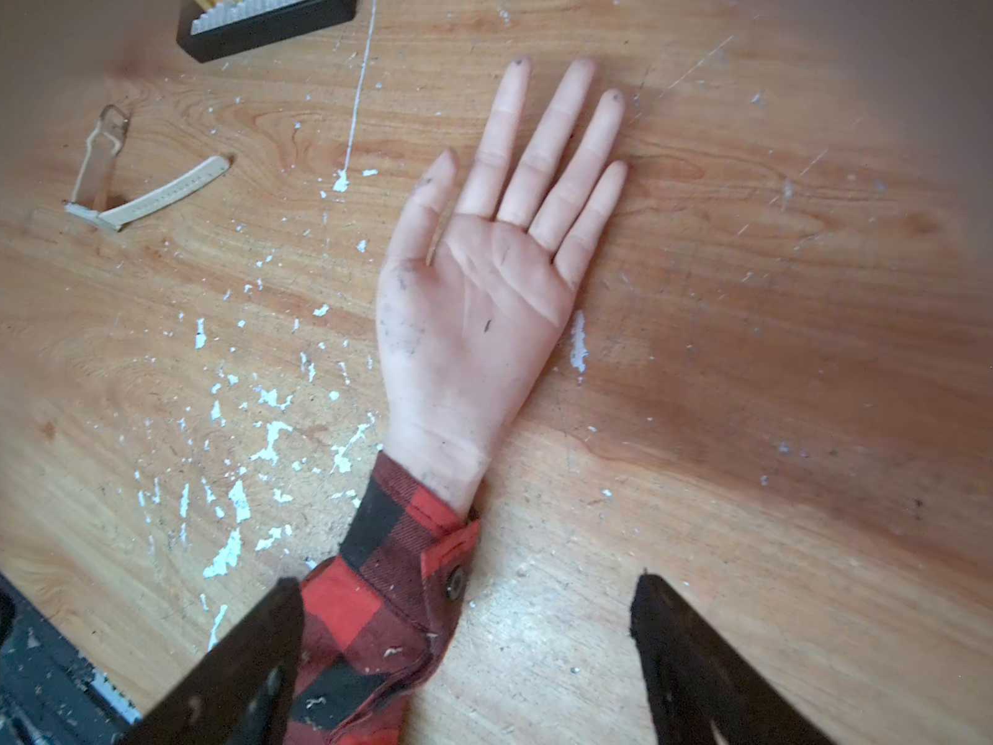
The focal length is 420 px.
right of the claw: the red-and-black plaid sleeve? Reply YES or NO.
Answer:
NO
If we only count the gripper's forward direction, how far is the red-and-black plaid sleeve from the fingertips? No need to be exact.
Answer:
5 cm
